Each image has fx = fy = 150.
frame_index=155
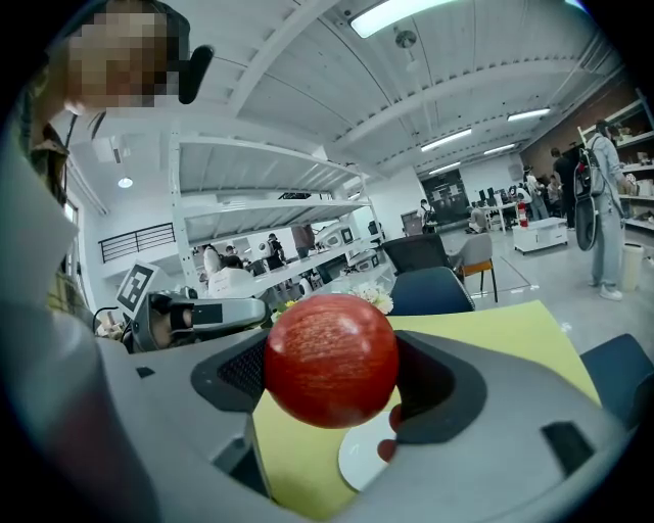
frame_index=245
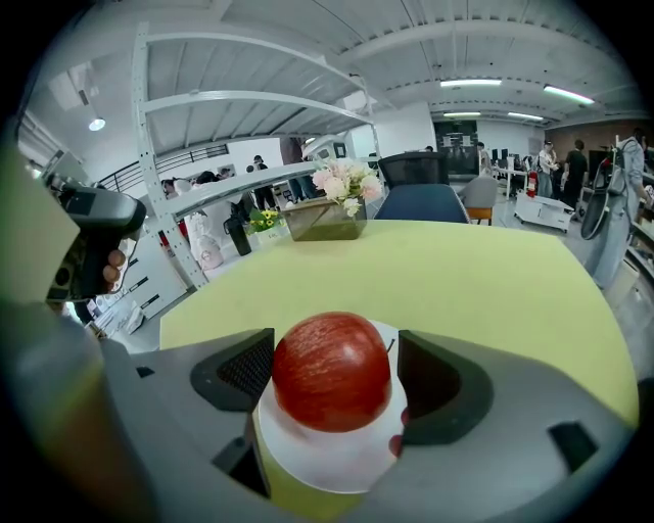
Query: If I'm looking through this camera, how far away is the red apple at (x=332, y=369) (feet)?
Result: roughly 0.2 feet
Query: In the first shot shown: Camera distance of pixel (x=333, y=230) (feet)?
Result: roughly 5.0 feet
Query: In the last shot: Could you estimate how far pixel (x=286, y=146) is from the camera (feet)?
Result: roughly 6.5 feet
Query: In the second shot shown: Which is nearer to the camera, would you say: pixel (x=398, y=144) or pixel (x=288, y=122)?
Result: pixel (x=288, y=122)
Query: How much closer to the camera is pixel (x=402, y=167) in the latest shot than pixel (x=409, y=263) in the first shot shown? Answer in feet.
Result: 1.0 feet
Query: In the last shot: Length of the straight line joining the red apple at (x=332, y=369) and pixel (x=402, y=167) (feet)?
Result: roughly 3.7 feet
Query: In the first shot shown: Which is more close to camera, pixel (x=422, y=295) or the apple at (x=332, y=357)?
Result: the apple at (x=332, y=357)
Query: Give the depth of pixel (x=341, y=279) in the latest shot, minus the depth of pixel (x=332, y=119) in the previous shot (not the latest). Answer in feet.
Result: -5.6 feet
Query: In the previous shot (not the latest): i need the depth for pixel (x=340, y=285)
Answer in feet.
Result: roughly 5.6 feet
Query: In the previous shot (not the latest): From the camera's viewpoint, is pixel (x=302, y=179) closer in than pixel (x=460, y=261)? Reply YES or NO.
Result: NO
